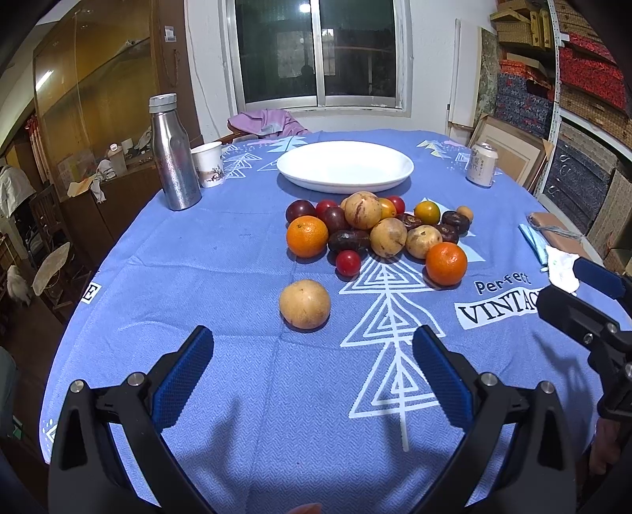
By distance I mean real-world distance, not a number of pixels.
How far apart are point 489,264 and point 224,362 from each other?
1.056 ft

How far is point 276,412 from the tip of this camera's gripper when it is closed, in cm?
8.6

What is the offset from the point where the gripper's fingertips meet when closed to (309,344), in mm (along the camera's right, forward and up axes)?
(-2, 69, -37)

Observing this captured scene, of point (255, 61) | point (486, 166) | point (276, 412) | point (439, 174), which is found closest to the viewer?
point (276, 412)

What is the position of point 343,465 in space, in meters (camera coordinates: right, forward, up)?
(0.021, 0.121, -0.139)

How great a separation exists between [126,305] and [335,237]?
0.863ft

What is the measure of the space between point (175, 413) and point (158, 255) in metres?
0.30

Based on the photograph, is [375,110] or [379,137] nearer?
[379,137]

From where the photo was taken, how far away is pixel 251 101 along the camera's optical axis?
1388mm

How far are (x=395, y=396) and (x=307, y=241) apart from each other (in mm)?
176

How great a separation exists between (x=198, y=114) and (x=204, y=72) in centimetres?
29.6

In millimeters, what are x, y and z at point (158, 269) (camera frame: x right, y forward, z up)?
(-204, 278, -11)

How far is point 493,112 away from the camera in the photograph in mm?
1148

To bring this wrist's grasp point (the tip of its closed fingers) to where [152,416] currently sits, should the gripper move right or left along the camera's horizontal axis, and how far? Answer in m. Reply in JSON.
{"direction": "left", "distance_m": 0.050}

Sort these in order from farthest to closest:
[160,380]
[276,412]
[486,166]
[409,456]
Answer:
1. [486,166]
2. [276,412]
3. [409,456]
4. [160,380]

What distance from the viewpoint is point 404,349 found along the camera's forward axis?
7.23 inches

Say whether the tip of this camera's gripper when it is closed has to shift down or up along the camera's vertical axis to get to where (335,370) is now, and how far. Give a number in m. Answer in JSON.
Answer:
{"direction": "down", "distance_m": 0.052}

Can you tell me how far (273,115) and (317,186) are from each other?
3.326 feet

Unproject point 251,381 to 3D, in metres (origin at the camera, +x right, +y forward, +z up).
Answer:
(-0.049, 0.173, -0.097)

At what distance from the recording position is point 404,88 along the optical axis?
125.8 centimetres

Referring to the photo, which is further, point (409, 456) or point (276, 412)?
point (276, 412)

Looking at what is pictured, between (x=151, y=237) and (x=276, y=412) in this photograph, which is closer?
(x=276, y=412)

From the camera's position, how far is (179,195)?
38.7 cm

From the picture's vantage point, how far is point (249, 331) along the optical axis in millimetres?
210

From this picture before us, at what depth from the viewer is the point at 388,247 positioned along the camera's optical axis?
0.26 meters

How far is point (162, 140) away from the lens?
31.6 centimetres

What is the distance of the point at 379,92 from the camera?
1.33 m
